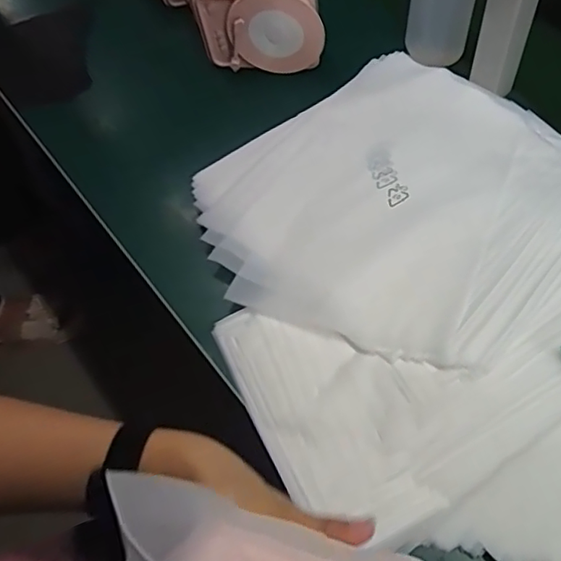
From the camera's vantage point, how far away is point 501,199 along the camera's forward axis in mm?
463

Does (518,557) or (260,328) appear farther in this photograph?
(260,328)

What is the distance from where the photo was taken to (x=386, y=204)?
496mm

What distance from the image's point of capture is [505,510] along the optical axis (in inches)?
13.49

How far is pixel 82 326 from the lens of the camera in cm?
131.2

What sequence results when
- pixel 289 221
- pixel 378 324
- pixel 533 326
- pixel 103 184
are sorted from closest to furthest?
pixel 533 326 < pixel 378 324 < pixel 289 221 < pixel 103 184

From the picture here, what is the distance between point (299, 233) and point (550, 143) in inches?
11.31

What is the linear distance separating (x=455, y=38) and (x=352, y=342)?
1.334 ft

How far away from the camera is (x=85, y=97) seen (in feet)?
2.146

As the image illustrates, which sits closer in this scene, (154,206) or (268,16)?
(268,16)

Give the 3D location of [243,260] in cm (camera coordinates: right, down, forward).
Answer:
(-2.4, -1.9, 48.7)

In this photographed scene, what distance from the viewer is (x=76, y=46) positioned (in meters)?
0.682

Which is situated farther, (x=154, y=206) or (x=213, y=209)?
(x=154, y=206)

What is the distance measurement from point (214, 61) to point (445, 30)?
10.70 inches

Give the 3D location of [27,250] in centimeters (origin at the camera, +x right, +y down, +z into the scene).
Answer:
(-50.4, -7.3, 130.3)

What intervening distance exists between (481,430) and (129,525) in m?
0.226

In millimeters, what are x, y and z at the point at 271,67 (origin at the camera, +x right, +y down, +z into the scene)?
(-2, -249, 617)

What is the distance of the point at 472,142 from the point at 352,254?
190 millimetres

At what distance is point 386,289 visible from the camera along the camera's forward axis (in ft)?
1.438

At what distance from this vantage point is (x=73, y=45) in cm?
68.3

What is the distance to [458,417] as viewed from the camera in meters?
0.368

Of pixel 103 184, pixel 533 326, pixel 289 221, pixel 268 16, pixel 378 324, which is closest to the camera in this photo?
pixel 533 326

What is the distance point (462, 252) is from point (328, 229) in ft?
0.416
